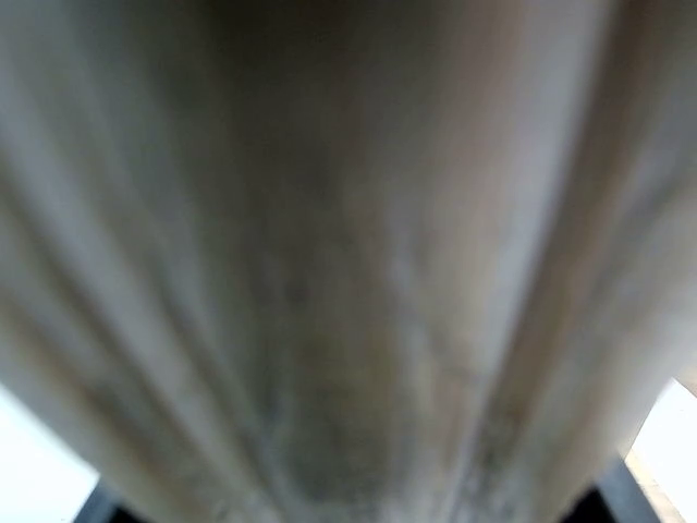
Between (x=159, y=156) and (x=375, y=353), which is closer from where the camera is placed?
(x=159, y=156)

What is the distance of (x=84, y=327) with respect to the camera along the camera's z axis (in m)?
0.061

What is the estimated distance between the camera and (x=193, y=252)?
80mm

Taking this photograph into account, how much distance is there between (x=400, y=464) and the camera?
10.0 cm

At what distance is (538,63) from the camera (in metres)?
0.069

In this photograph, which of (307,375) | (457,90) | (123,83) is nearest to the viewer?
(123,83)

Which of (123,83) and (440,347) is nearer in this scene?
(123,83)

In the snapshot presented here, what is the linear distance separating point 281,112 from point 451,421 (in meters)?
0.090

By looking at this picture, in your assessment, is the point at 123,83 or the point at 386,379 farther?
the point at 386,379

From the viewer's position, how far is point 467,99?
0.072 metres

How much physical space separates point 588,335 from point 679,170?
0.043 meters

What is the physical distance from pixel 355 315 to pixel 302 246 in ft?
0.074

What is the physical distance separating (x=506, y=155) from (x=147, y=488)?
125 mm

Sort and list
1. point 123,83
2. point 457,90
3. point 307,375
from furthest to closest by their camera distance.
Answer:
point 307,375, point 457,90, point 123,83

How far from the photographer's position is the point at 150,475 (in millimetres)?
90

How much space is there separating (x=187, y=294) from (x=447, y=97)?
0.260 feet

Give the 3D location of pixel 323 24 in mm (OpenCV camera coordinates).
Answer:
(-4, -30, 40)

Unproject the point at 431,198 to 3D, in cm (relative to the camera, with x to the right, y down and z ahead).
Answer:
(1.7, -1.9, 7.9)

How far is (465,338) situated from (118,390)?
9.9 cm

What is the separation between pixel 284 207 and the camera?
7.7 cm

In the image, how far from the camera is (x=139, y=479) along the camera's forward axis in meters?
0.087

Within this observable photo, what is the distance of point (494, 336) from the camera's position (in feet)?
0.289

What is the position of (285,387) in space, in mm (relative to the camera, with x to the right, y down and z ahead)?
(-21, 31, 93)
